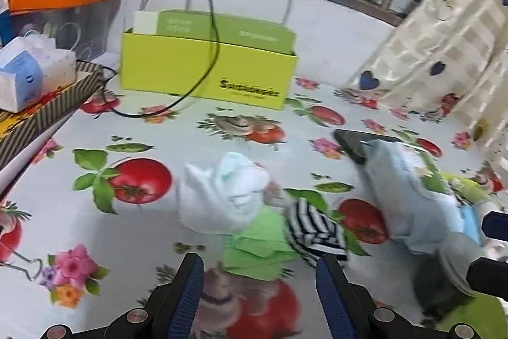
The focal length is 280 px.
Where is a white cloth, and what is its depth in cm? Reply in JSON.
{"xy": [219, 200], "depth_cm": 20.1}
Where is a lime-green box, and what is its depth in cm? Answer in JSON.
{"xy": [155, 63], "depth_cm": 37.8}
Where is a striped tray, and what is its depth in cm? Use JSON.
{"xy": [32, 129], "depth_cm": 26.5}
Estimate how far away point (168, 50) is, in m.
0.367
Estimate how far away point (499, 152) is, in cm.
65.6
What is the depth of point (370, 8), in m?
0.480
